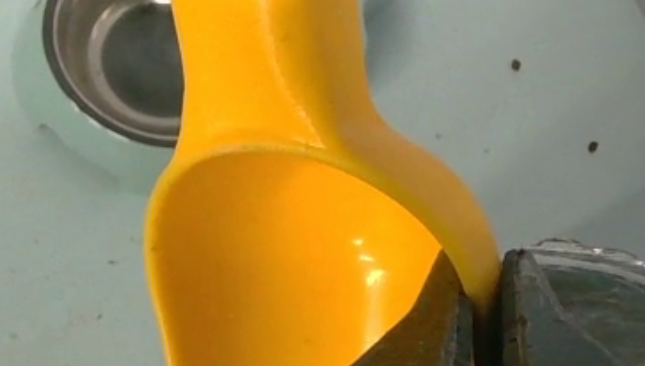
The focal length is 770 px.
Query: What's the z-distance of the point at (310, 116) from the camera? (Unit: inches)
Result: 4.3 in
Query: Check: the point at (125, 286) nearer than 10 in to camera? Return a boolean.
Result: false
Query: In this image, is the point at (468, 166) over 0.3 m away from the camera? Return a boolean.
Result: true
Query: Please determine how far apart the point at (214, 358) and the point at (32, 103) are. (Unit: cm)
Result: 37.7 cm
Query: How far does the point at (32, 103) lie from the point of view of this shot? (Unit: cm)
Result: 48.6 cm
